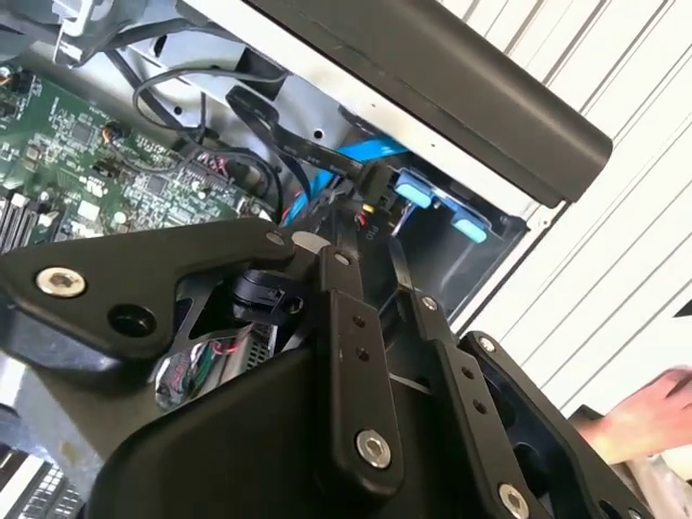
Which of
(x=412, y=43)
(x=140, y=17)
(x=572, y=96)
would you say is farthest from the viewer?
(x=572, y=96)

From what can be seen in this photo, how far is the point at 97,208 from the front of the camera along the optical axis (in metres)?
0.321

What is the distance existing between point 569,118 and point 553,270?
0.782 ft

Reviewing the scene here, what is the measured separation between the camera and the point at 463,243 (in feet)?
0.795

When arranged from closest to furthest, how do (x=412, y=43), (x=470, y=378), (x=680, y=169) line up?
(x=470, y=378) → (x=412, y=43) → (x=680, y=169)

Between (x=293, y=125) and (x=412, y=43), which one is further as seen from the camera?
(x=293, y=125)

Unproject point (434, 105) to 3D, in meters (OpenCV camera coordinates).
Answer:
(0.034, -0.057, 0.161)

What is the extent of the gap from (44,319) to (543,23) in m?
0.341

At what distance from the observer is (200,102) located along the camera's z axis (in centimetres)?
30.6

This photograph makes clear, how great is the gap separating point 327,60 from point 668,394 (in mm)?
610

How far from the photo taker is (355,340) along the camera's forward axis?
88 mm

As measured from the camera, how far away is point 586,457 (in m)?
0.088

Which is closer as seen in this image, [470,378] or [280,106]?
[470,378]

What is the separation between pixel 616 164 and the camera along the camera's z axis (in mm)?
338

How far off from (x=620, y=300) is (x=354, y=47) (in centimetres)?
37.0

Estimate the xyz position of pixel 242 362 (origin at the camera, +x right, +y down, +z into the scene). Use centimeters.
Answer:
(-7.0, 7.2, 29.4)

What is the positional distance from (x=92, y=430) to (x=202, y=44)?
0.659 feet

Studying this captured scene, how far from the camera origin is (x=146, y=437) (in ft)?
0.193

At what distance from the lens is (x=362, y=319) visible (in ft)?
0.314

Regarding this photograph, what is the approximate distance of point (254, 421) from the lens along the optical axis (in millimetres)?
69

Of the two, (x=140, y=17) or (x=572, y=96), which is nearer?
(x=140, y=17)

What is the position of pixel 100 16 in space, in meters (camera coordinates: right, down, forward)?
(-0.092, -0.091, 0.160)
